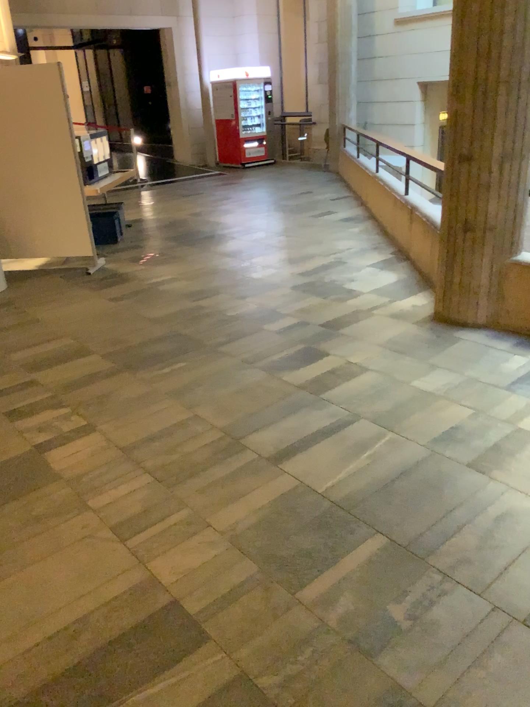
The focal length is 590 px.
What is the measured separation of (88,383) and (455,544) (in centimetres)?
235

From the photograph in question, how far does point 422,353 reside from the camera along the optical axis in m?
3.71

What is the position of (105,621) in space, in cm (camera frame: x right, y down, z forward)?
(-53, 92, 195)

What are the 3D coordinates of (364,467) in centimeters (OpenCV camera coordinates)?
(46, 55, 266)

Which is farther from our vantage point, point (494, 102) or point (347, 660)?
point (494, 102)

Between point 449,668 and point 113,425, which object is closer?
point 449,668

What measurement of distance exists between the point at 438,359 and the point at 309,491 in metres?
1.51

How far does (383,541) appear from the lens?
87.0 inches

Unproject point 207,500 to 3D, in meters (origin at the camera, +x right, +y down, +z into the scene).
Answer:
(-0.24, 0.66, 2.51)

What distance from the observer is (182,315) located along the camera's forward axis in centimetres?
461

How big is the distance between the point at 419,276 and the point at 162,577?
141 inches

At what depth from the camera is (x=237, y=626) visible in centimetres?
189

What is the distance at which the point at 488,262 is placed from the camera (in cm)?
381

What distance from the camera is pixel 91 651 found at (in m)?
1.85

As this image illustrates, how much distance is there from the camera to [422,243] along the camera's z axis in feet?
15.4

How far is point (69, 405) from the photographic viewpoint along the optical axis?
336 centimetres

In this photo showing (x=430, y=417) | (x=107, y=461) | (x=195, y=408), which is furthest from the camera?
(x=195, y=408)

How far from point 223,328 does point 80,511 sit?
2051 mm

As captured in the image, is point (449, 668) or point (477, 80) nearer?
point (449, 668)

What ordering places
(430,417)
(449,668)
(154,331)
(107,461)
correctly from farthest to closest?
(154,331), (430,417), (107,461), (449,668)

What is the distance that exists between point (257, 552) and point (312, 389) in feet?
4.28

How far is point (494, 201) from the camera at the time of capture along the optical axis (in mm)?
3641

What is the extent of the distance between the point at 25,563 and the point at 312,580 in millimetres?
1085
